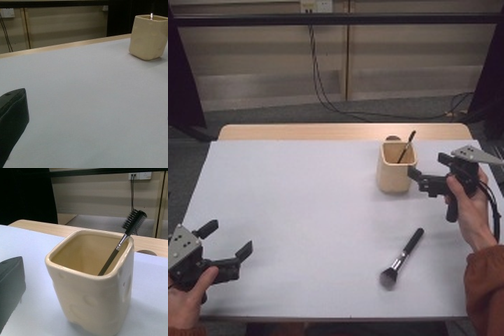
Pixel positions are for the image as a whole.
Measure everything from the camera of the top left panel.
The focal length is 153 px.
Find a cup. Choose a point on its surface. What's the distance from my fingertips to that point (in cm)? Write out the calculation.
Where the fingertips would meet: at (96, 94), depth: about 11.4 cm
Cup: at (150, 37), depth: about 39.0 cm
Forward = object depth - fingertip depth = 39.0 - 11.4 = 27.6 cm
Right of the fingertips: about 16.4 cm
Down from the fingertips: about -12.8 cm
Distance = sqrt(forward^2 + right^2 + down^2) = sqrt(27.6^2 + 16.4^2 + (-12.8)^2) = 34.6 cm
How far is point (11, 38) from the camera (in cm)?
138.7
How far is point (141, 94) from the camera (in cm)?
29.6
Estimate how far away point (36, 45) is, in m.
1.567
